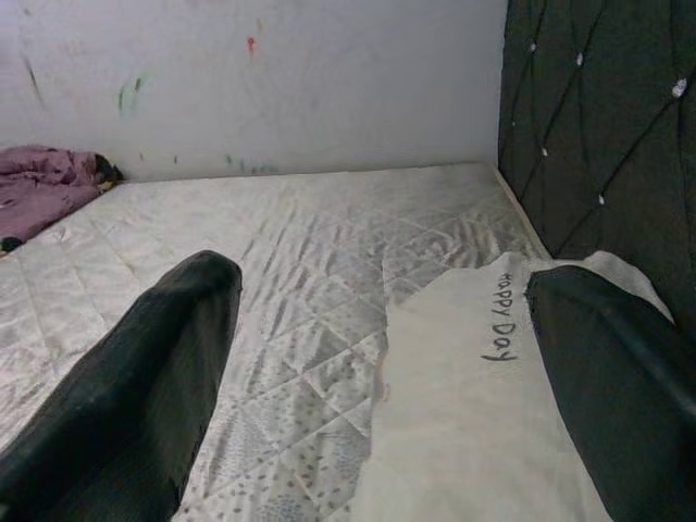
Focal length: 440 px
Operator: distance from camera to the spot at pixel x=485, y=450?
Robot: The estimated depth of the spot at pixel x=485, y=450 from the camera is 13.6 inches.
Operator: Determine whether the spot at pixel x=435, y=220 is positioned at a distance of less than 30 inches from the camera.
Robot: no
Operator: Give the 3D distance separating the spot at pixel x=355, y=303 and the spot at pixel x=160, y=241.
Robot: The 3D distance between the spot at pixel x=355, y=303 and the spot at pixel x=160, y=241 comes to 22.0 inches.
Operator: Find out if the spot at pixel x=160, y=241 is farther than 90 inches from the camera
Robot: no
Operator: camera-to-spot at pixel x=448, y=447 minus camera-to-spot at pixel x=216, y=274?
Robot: The difference in camera distance, the spot at pixel x=448, y=447 minus the spot at pixel x=216, y=274, is 10.1 inches.
